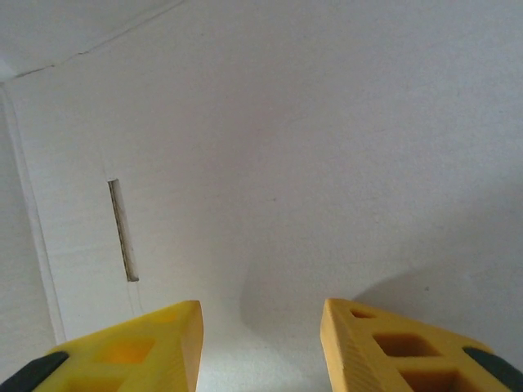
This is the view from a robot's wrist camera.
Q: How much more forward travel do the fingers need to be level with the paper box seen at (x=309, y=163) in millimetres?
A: Approx. 20 mm.
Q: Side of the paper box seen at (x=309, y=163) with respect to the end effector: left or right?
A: Right.
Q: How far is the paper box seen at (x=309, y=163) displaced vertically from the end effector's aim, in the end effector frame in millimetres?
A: 40 mm up.
